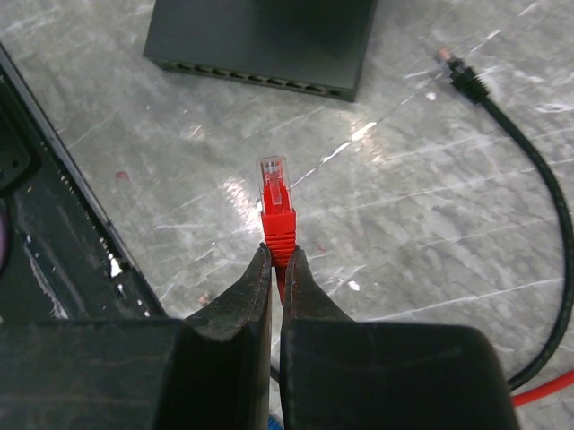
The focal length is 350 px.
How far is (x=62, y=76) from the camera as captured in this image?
11.97 inches

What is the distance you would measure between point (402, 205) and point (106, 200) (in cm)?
23.5

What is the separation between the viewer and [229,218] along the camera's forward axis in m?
0.269

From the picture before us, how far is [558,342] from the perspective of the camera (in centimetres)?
21.9

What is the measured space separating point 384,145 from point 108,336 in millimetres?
237

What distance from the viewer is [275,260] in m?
0.132

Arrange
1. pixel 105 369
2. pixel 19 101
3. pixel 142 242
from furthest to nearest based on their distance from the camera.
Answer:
pixel 19 101 → pixel 142 242 → pixel 105 369

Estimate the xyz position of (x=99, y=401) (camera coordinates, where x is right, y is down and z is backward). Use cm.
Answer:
(-1.7, 1.6, -3.0)

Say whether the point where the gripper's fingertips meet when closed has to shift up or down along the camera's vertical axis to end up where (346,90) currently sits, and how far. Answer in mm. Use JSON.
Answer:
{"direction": "up", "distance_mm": 100}

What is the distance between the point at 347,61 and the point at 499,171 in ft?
0.407

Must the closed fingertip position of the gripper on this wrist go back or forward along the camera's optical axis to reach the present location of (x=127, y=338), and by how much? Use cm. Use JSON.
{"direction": "back", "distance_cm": 11.6}

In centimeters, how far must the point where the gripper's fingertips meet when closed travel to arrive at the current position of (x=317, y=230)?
10.8

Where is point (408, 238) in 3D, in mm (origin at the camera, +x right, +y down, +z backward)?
(79, 18, -242)

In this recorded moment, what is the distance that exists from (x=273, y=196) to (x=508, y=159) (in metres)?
0.180

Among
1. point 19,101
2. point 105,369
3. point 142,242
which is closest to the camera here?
point 105,369

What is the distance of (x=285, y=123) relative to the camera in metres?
0.262

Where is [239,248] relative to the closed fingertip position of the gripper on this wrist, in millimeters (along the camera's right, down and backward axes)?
(-35, 8, -117)

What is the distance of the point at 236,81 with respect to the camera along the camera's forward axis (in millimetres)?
271

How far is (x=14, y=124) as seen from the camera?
0.306m

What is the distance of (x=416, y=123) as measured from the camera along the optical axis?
0.244m

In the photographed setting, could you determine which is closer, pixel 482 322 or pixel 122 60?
pixel 482 322

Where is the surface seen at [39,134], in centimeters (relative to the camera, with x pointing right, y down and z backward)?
(-22.3, -6.9, -30.6)

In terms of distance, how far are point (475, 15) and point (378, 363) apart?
28.0 centimetres

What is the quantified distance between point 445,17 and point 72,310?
0.365m

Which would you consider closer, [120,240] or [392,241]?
[392,241]

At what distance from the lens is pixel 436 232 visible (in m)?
0.239

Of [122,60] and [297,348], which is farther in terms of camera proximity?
[122,60]
